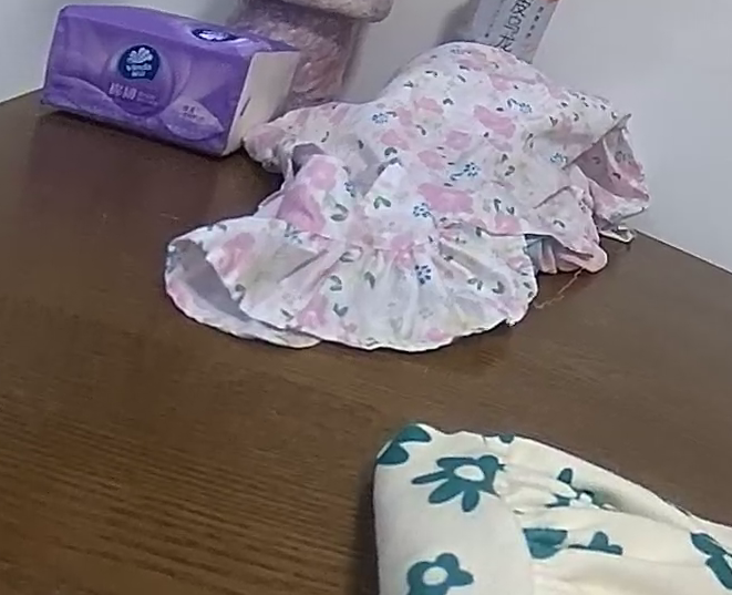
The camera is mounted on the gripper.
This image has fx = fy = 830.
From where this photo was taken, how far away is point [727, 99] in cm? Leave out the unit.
66.8
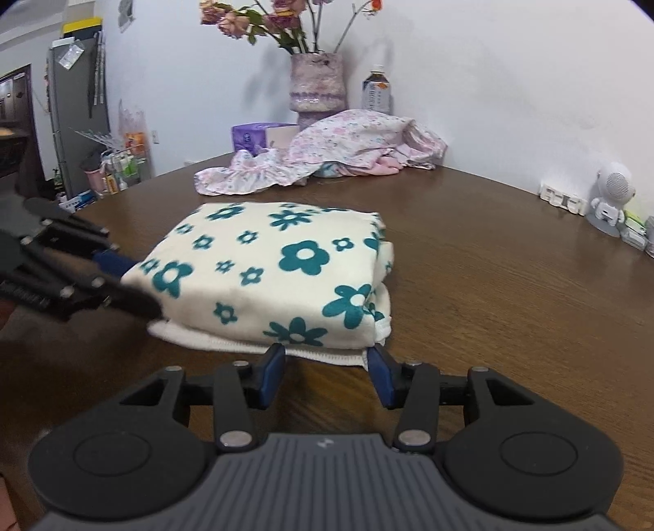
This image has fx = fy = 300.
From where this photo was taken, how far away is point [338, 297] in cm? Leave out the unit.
15.1
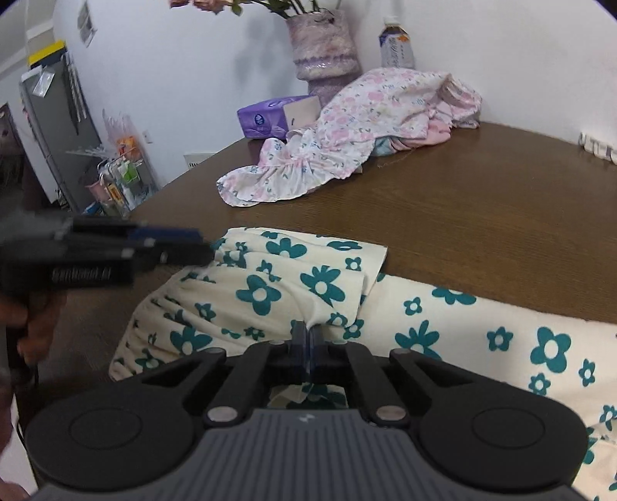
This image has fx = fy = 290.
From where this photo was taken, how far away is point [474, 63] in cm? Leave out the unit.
38.1
